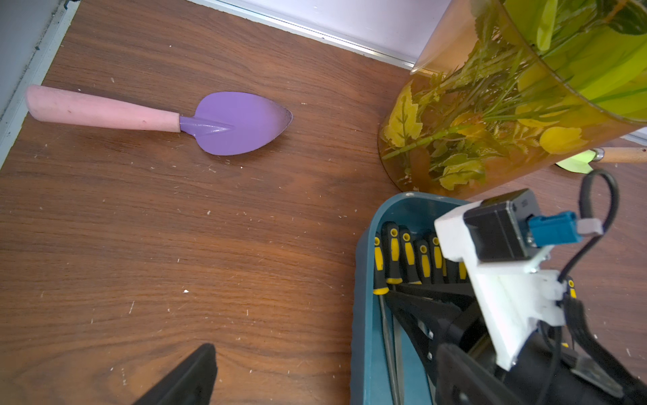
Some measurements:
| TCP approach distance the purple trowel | 8.2 in. |
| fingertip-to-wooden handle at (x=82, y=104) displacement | Left by 8.3 in / up by 3.2 in / forward by 6.2 in. |
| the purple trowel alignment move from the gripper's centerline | Left by 3.8 in / up by 2.5 in. |
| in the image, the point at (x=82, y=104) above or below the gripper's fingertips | Above. |
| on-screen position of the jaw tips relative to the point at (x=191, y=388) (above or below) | Above. |
